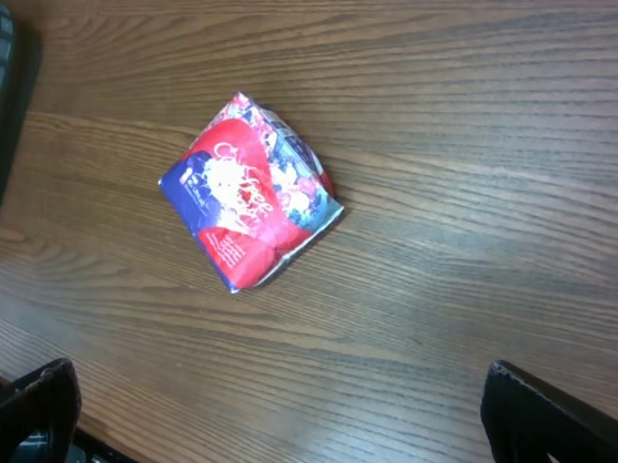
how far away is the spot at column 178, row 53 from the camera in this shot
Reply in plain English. The spot at column 178, row 53 sits 44.3 cm from the camera.
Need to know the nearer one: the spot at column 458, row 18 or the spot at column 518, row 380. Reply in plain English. Looking at the spot at column 458, row 18 and the spot at column 518, row 380, the camera sits closer to the spot at column 518, row 380.
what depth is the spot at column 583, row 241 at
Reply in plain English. Along the camera's viewing axis, the spot at column 583, row 241 is 31.2 cm out.
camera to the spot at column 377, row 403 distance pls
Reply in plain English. From the lens, the spot at column 377, row 403 is about 35.7 cm away.
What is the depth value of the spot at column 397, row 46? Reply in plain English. The spot at column 397, row 46 sits 36.2 cm from the camera.
